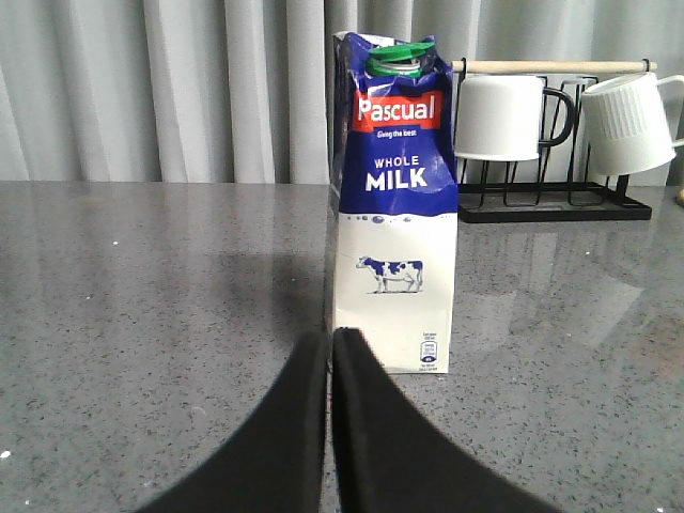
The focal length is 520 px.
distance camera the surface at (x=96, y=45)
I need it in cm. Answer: 70.0 cm
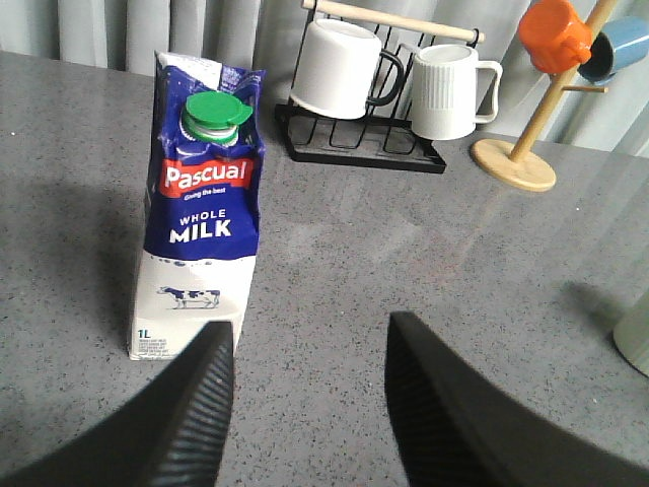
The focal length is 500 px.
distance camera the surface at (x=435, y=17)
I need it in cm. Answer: 72.0 cm
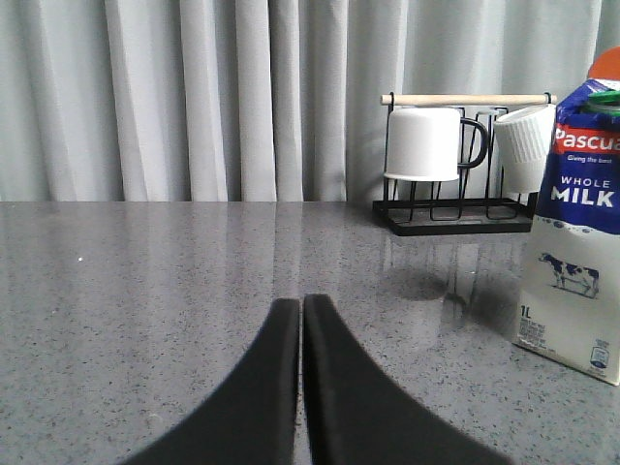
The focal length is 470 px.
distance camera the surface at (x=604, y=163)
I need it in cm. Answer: 30.4 cm
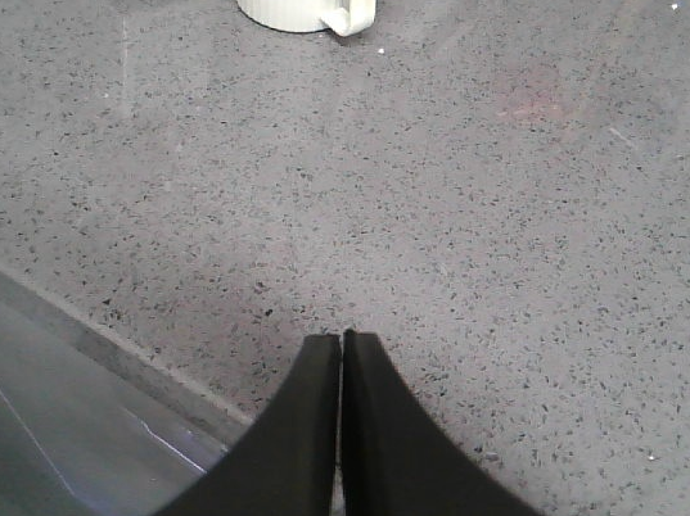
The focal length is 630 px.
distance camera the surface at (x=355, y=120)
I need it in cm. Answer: 34.2 cm
